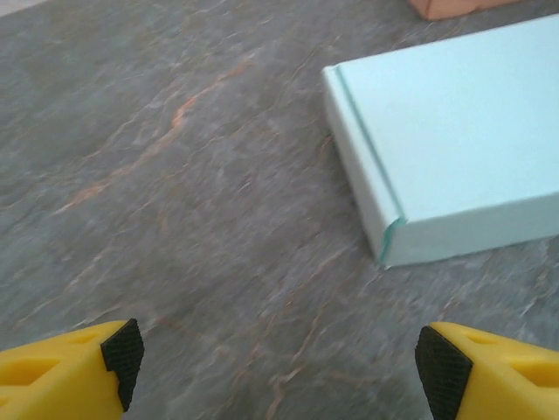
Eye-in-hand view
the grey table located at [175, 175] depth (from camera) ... 21.4 centimeters.
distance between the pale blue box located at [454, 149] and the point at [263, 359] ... 12.1 centimeters.
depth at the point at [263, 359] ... 14.9 centimeters.
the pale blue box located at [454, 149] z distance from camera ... 14.3 centimeters.
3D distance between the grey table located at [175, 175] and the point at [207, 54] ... 12.5 centimeters.
